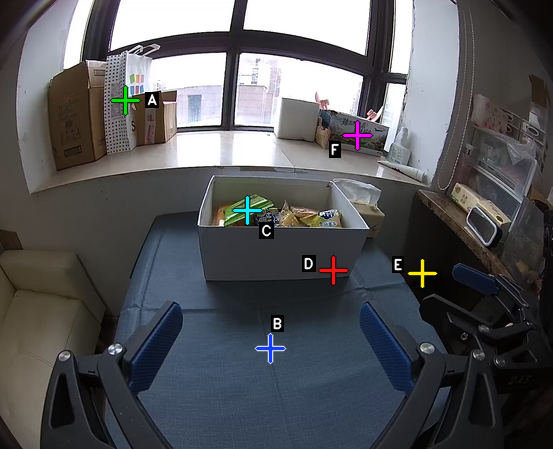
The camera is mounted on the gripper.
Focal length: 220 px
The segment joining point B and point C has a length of 21 centimeters.
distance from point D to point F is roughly 68 centimeters
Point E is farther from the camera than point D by 60 centimeters.
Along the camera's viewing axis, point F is 82 centimeters out.
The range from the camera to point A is 52 centimeters.
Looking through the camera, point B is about 28 centimeters away.
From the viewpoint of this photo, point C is 33 centimeters away.
